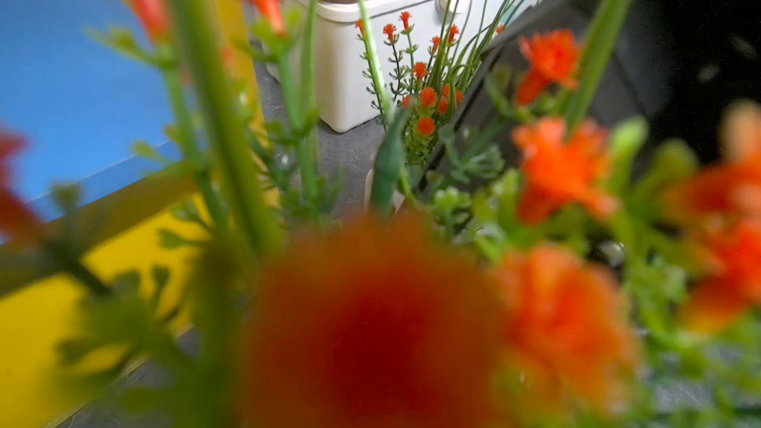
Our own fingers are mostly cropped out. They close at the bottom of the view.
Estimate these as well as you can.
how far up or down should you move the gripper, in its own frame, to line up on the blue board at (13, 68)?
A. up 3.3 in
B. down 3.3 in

A. up 3.3 in

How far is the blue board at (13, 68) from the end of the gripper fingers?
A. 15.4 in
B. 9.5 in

B. 9.5 in

